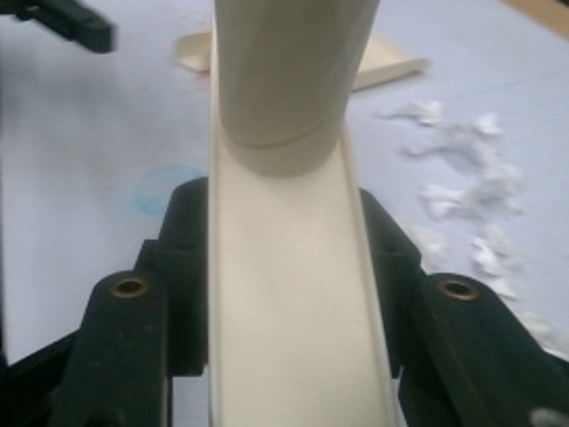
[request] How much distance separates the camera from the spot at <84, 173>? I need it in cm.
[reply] 28.3 centimeters.
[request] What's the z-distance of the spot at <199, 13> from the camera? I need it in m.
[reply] 0.433 meters.
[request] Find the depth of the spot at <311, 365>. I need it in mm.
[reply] 70 millimeters.
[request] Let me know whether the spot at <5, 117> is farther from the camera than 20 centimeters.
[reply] Yes.
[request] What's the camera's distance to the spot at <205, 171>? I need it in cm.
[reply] 29.3 centimeters.
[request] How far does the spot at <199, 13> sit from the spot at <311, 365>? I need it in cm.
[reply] 43.3 centimeters.
